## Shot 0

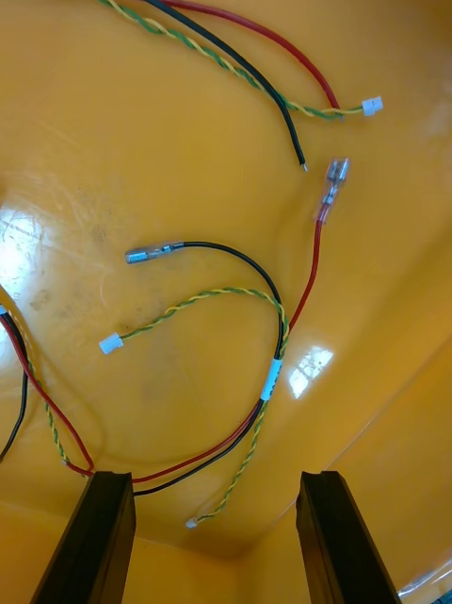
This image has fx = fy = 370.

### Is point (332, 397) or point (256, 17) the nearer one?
Point (256, 17).

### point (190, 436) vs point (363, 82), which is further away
Point (190, 436).

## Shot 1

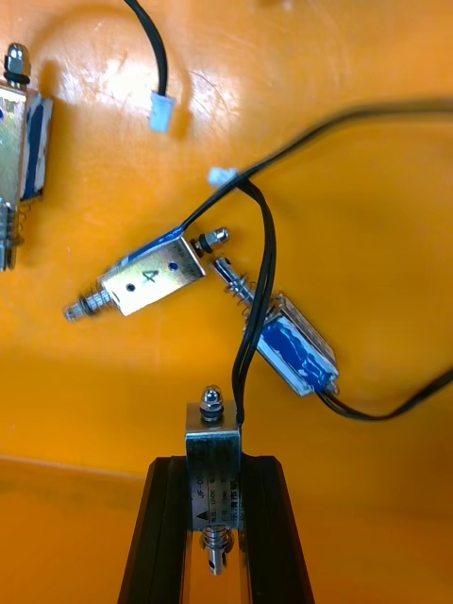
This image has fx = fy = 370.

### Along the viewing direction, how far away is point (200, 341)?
0.128m.

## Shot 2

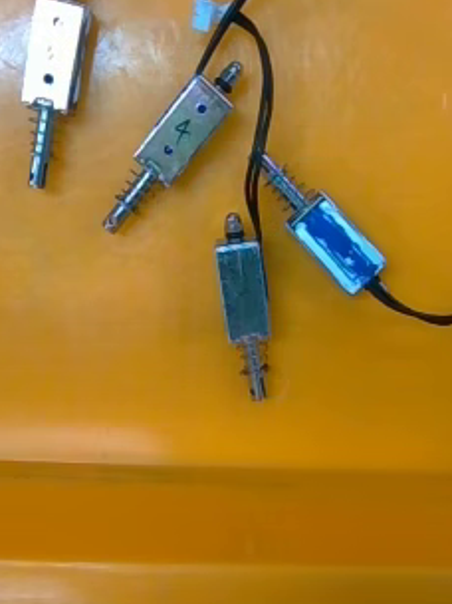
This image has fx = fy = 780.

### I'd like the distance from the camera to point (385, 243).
0.250m.

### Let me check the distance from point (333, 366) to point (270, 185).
0.061m.

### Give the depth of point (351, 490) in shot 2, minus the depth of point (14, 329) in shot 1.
0.116m.

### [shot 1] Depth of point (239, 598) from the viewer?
0.118m.

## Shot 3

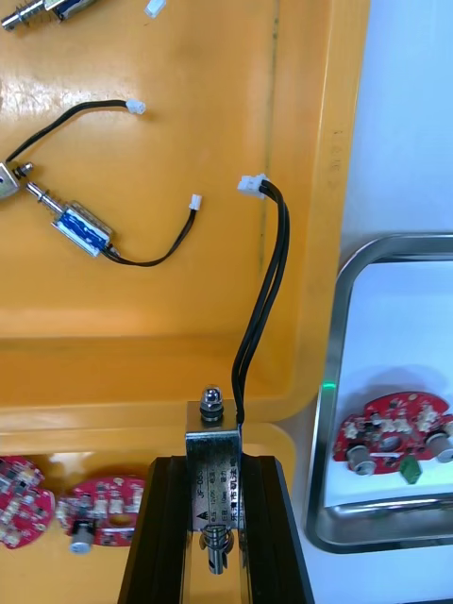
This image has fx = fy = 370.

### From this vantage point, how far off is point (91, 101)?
0.194m.

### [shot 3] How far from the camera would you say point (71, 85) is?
0.190m.

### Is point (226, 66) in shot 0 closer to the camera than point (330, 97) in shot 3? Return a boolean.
True

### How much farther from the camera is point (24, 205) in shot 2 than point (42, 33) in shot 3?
0.068m.

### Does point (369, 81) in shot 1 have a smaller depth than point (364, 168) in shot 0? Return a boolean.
True

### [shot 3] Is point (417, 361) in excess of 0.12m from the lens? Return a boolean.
True

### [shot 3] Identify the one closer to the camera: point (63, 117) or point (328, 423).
Point (63, 117).

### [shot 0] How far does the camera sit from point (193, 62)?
0.115m.

